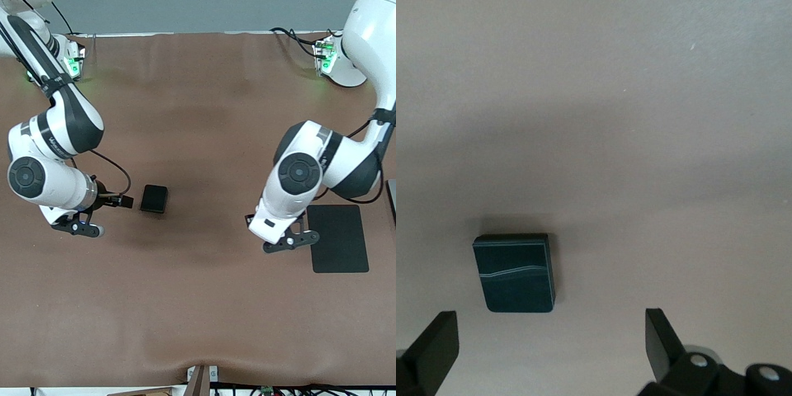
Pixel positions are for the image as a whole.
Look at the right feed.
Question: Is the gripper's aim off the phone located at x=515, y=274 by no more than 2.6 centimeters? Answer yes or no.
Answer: No.

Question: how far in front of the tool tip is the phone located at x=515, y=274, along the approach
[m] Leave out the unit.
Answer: 0.136

